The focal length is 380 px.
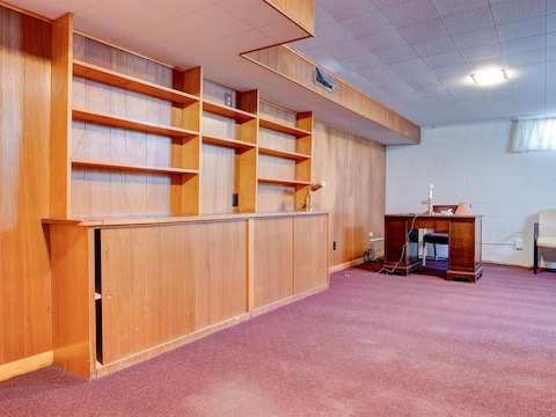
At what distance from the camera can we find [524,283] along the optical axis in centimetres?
434

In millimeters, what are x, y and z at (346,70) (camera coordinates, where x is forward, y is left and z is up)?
(3765, -705, 1401)

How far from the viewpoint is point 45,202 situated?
2.46m

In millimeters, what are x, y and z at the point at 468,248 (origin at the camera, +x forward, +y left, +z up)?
(4457, -2362, -496)

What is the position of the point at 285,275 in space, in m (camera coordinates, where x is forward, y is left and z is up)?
(3.61, -0.08, -0.64)

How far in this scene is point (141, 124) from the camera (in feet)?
9.03

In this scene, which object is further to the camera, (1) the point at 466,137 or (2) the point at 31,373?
(1) the point at 466,137

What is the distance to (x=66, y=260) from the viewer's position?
2.35 metres

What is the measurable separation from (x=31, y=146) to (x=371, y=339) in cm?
249

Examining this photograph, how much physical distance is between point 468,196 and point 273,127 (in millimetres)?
3735

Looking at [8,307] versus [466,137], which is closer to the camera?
[8,307]

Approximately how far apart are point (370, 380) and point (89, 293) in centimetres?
161

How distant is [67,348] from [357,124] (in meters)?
4.06

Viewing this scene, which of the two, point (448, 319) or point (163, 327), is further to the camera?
point (448, 319)

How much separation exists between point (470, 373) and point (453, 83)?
10.5 ft

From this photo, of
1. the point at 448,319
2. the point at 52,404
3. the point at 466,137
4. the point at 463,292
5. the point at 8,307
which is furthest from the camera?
the point at 466,137

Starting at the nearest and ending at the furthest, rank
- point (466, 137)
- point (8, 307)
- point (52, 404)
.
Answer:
1. point (52, 404)
2. point (8, 307)
3. point (466, 137)

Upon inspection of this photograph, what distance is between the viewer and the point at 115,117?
101 inches

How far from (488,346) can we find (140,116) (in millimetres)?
2993

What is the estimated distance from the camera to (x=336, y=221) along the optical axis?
17.7 ft

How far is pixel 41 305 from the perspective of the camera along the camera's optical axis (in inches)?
95.8

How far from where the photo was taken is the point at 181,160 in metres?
3.22

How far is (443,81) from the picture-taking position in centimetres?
398
